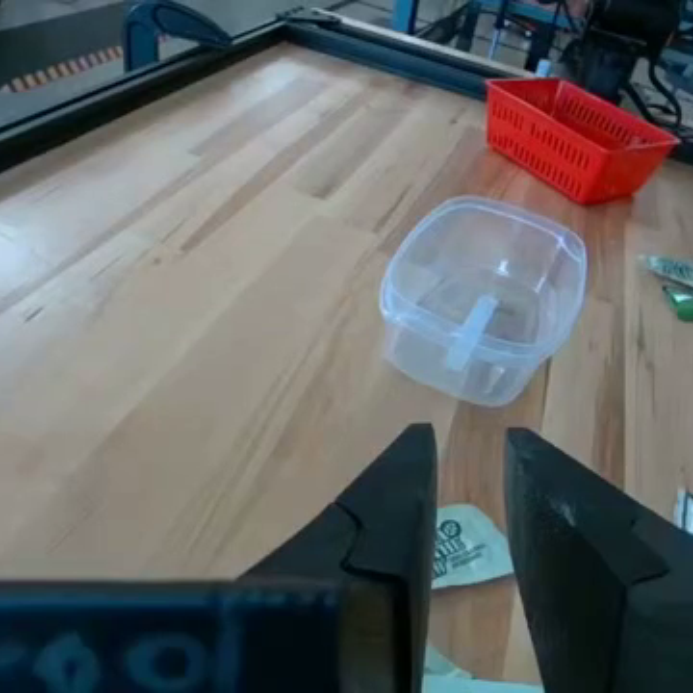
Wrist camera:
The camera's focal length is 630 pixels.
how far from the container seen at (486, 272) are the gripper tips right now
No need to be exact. 32 centimetres.
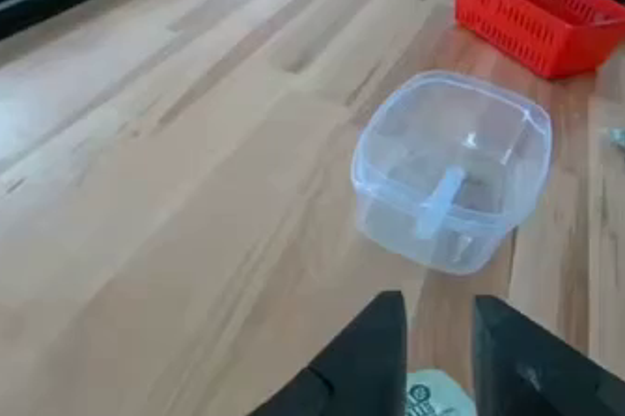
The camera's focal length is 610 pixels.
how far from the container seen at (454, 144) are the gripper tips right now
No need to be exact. 32 centimetres.
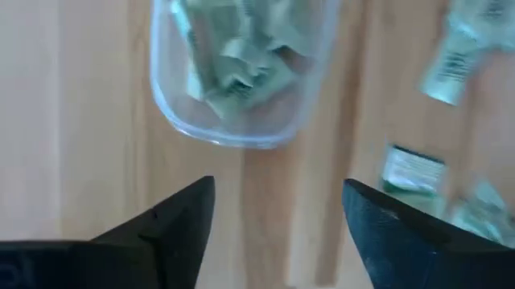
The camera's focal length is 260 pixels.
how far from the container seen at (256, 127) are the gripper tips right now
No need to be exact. 10 centimetres.
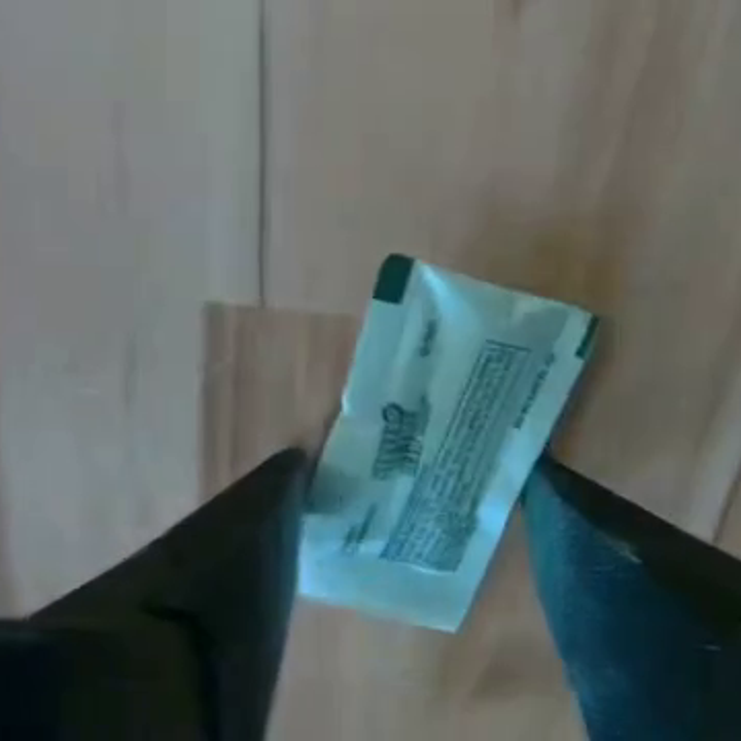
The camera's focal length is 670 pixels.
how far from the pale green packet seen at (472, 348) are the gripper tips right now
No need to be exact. 3 centimetres.
